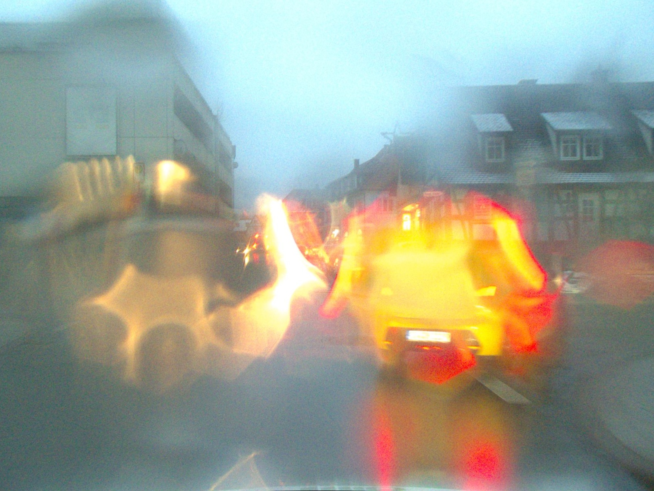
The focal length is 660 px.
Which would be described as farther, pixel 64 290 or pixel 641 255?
pixel 641 255

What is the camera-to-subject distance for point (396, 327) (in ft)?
25.4

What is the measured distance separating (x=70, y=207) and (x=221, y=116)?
2120 centimetres

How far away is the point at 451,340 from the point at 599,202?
23.9 m

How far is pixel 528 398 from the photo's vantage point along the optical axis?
268 inches

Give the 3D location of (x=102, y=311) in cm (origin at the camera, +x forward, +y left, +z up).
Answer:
(3442, 1174, -330)

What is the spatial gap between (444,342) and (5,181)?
34.0m

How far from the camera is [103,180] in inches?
1399

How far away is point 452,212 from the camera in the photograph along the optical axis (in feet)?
95.2

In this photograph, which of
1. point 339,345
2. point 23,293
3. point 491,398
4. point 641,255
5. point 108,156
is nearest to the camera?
point 491,398

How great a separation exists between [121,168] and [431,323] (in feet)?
102

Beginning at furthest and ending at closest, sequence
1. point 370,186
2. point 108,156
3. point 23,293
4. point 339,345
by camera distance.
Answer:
point 370,186 → point 108,156 → point 23,293 → point 339,345

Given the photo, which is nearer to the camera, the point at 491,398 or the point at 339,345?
the point at 491,398

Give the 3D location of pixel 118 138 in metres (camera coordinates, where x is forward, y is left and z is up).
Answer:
(35.58, 11.31, 5.54)

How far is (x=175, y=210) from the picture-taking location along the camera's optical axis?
119 ft

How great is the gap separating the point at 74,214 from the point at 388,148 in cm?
1937

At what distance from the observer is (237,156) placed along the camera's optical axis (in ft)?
209

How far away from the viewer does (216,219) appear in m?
54.2

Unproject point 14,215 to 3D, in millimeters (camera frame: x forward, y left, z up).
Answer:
(35615, 16957, 1572)

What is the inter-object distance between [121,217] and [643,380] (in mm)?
31990

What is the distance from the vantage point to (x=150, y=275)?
3032 cm

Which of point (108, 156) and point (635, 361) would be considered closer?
point (635, 361)

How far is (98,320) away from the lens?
3431cm
